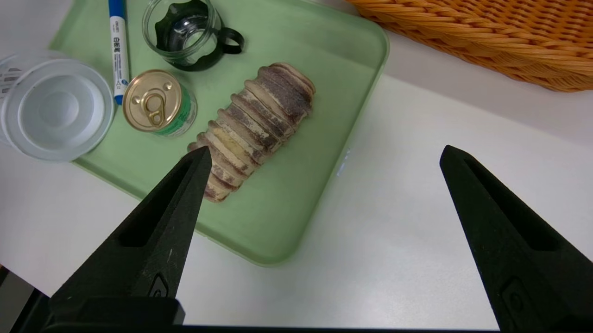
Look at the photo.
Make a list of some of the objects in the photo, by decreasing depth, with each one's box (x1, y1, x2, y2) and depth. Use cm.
- blue white marker: [108, 0, 129, 105], 34.6 cm
- glass cup: [142, 0, 244, 71], 34.2 cm
- small tin can: [122, 69, 197, 137], 30.4 cm
- green tray: [50, 0, 389, 265], 30.1 cm
- clear plastic container: [0, 50, 114, 162], 29.1 cm
- brown striped bread: [188, 63, 316, 203], 27.4 cm
- orange wicker basket: [347, 0, 593, 92], 20.3 cm

